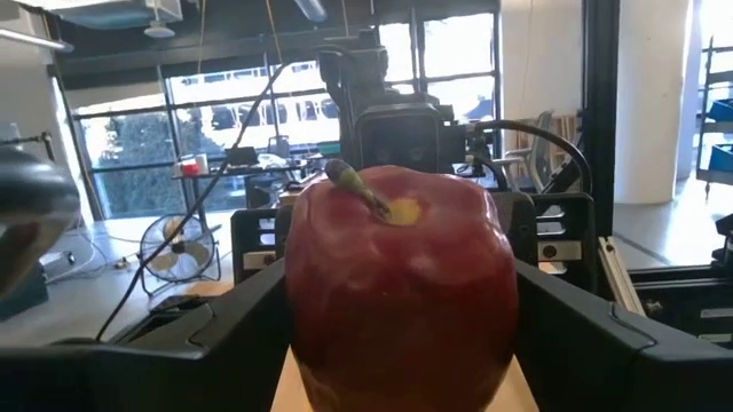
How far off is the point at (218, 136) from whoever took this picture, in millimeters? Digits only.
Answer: 4332
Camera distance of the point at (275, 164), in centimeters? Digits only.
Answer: 419
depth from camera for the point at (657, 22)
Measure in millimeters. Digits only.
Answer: 3316
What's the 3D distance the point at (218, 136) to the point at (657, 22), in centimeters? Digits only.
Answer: 457
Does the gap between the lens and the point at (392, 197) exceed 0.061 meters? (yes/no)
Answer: yes
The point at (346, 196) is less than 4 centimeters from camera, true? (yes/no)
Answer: no
